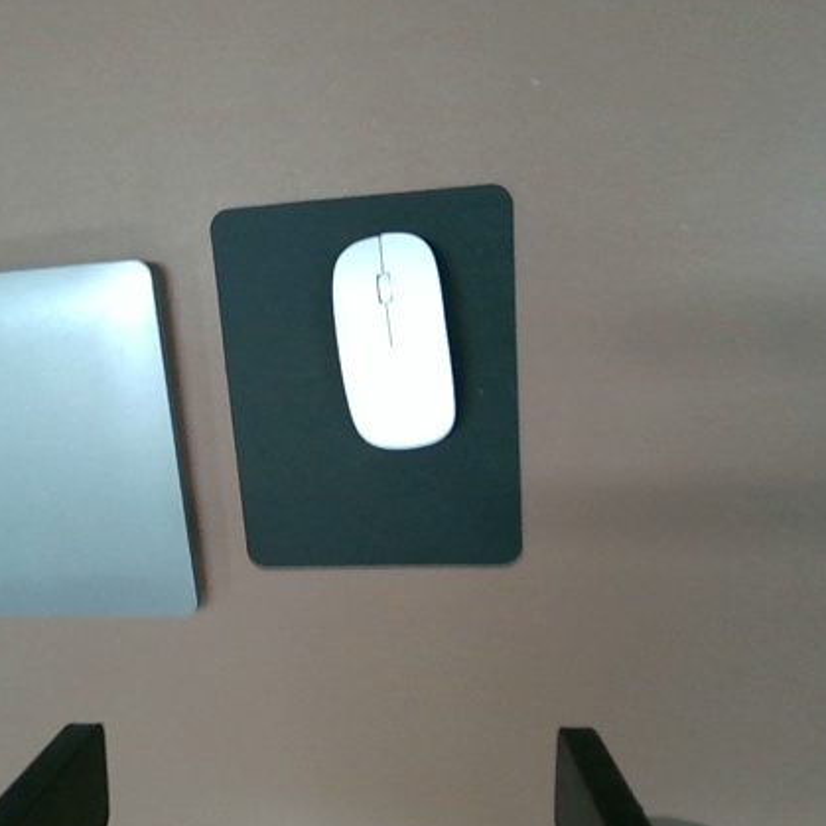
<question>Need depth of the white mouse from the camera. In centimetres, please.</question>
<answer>~39.2 centimeters</answer>
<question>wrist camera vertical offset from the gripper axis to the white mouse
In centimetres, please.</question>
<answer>13.8 centimeters up</answer>
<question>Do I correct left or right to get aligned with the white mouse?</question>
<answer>Right</answer>
